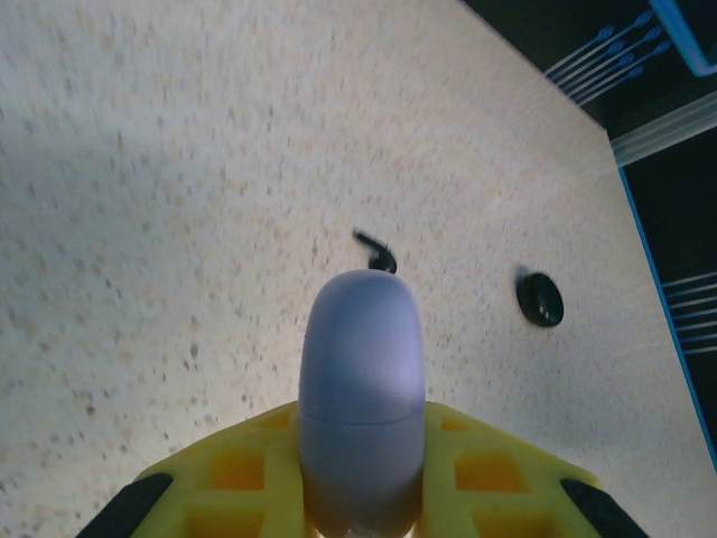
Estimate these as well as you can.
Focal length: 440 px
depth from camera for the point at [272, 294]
It's 21.1 centimeters away.
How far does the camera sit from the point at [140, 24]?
That's 20.8 centimeters.
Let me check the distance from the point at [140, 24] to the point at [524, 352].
roughly 33.3 centimeters
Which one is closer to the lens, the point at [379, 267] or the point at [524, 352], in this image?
That's the point at [379, 267].
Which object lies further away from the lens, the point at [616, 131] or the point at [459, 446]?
The point at [616, 131] is more distant.
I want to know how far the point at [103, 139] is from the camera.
It's 18.0 centimeters away.
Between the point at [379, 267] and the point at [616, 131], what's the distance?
About 70.9 centimeters, straight-line.
